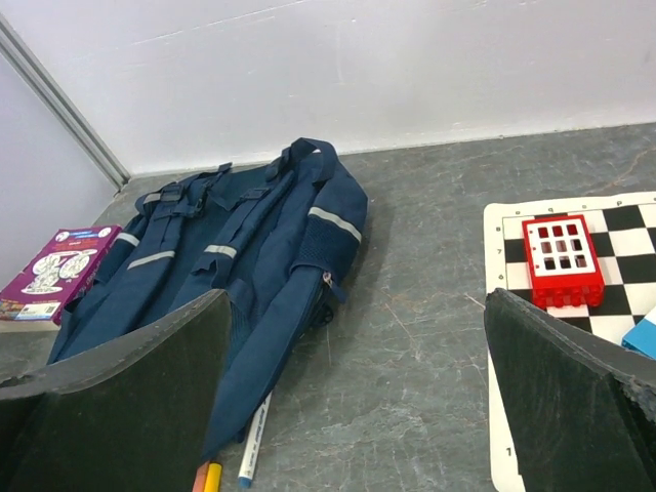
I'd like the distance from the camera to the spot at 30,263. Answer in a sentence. Along the camera's viewing axis, the spot at 30,263 is 775mm out.
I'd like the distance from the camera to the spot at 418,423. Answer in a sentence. Along the camera's viewing axis, the spot at 418,423 is 395mm out.
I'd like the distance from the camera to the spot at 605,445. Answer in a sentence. Along the camera's viewing axis, the spot at 605,445 is 73mm out.
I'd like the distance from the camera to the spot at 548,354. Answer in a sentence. Along the camera's viewing axis, the spot at 548,354 is 95mm out.
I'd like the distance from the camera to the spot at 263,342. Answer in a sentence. Along the camera's viewing axis, the spot at 263,342 is 411mm out.
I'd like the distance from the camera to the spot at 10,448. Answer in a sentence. Along the camera's viewing axis, the spot at 10,448 is 60mm out.
